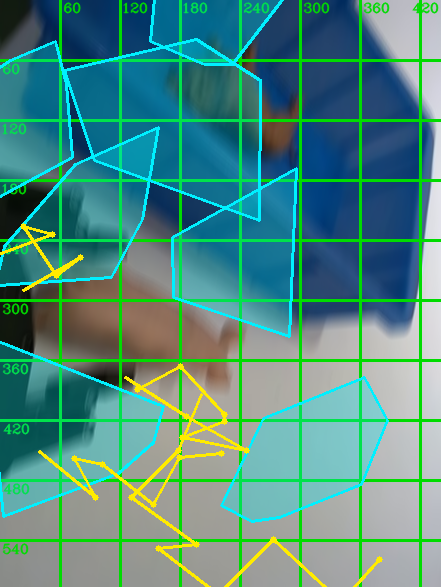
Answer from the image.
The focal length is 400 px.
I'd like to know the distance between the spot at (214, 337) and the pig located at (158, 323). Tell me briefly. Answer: Around 3.3 centimeters, point to point.
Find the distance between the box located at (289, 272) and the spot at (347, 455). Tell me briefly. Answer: Looks like 16.1 centimeters.
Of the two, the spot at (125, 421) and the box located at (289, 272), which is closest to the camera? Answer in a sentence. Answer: It's the spot at (125, 421).
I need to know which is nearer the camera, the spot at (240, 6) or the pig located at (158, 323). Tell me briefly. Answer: The pig located at (158, 323).
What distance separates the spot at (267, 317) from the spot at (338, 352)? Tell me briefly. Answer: Around 8.0 centimeters, point to point.
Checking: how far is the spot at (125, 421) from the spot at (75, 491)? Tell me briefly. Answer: Estimated: 3.7 centimeters.
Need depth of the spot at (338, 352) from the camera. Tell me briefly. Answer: About 31.1 centimeters from the camera.
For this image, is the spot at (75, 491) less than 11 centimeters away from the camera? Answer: no
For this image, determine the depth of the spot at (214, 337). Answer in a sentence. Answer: I'd say 18.5 centimeters.
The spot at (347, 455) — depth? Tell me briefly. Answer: About 29.9 centimeters.
